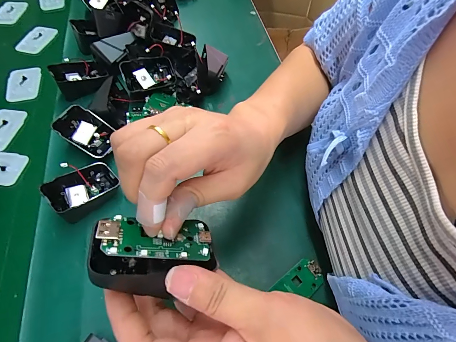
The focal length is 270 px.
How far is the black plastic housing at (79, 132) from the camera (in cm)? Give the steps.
Edge pixels: (59, 116), (111, 151)
Physical size ≈ 7.6 cm
Size in pixels = √((111 - 59)² + (151 - 116)²) = 63 px
Depth = focal length × physical size / size in pixels = 270 × 7.6 / 63 = 32.6 cm
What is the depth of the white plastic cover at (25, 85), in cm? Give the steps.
Edge pixels: (6, 84), (40, 84)
Physical size ≈ 5.0 cm
Size in pixels = 40 - 6 = 34 px
Depth = focal length × physical size / size in pixels = 270 × 5.0 / 34 = 39.7 cm
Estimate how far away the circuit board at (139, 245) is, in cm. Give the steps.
Edge pixels: (94, 234), (212, 241)
Physical size ≈ 6.9 cm
Size in pixels = √((212 - 94)² + (241 - 234)²) = 118 px
Depth = focal length × physical size / size in pixels = 270 × 6.9 / 118 = 15.8 cm
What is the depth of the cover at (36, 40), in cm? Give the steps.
Edge pixels: (14, 48), (58, 31)
Physical size ≈ 7.9 cm
Size in pixels = √((58 - 14)² + (48 - 31)²) = 47 px
Depth = focal length × physical size / size in pixels = 270 × 7.9 / 47 = 45.4 cm
